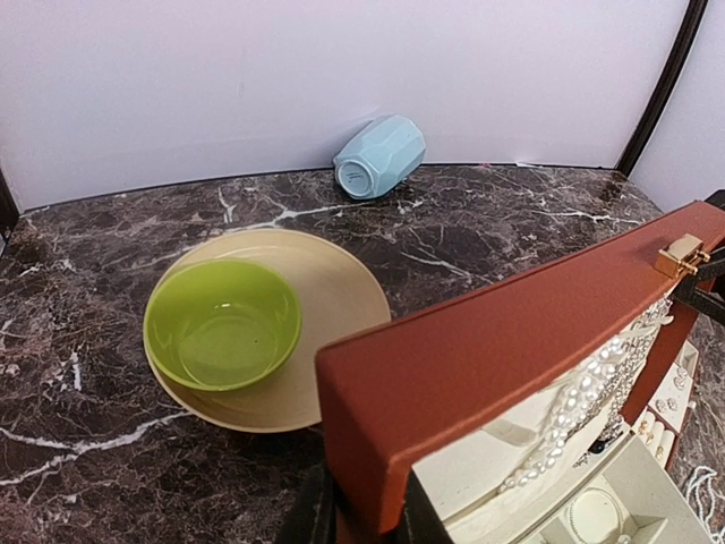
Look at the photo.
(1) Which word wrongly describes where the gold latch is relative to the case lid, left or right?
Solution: left
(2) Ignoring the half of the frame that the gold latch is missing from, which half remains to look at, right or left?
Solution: right
